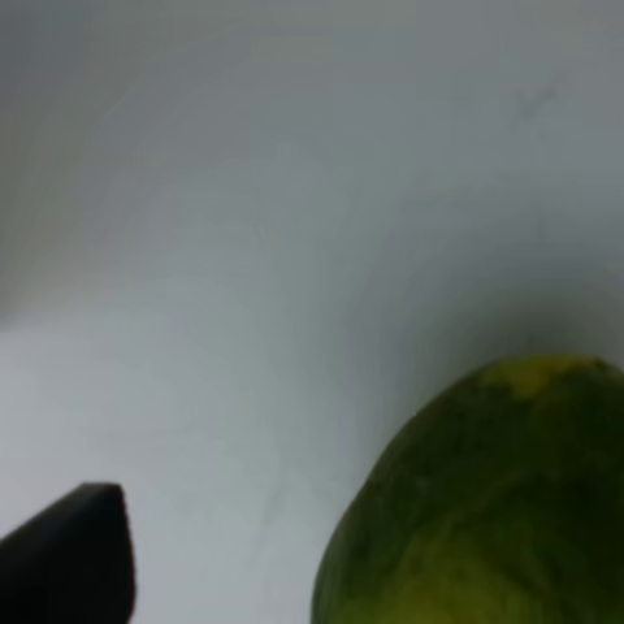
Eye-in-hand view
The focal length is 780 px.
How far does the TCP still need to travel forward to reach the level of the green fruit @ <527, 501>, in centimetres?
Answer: approx. 1.3 centimetres
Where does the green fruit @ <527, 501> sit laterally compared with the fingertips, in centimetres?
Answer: right 1.5 centimetres
